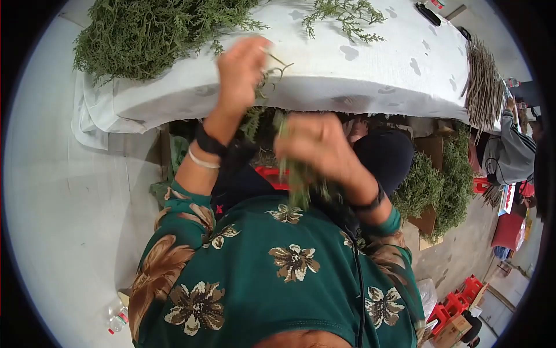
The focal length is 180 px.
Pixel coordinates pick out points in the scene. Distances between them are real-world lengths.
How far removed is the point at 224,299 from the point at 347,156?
21.1cm

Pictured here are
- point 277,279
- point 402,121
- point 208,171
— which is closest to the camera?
point 277,279

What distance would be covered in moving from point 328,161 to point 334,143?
0.02 metres

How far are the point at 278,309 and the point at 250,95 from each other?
0.891ft

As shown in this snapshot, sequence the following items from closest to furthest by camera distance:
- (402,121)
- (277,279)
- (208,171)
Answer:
1. (277,279)
2. (208,171)
3. (402,121)

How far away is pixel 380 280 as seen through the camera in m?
0.18

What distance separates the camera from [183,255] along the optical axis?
0.634 ft

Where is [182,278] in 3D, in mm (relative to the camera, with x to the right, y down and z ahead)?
(-107, 115, 157)

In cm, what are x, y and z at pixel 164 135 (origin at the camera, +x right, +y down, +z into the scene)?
(-80.5, -30.6, 107.1)

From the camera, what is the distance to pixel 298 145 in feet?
0.60

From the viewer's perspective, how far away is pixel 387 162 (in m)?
0.35

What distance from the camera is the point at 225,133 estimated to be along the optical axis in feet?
0.84

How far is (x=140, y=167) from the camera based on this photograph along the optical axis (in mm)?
863

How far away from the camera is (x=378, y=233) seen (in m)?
0.29

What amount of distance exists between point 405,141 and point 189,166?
0.47 meters

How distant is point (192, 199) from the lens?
0.28 metres

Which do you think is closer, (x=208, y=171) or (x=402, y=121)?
(x=208, y=171)

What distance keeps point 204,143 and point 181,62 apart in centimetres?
26.5

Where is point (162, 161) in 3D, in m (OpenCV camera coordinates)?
(-0.847, -0.118, 1.118)

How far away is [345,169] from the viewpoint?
198mm

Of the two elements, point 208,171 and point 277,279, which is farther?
point 208,171

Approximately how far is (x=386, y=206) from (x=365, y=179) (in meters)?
0.09
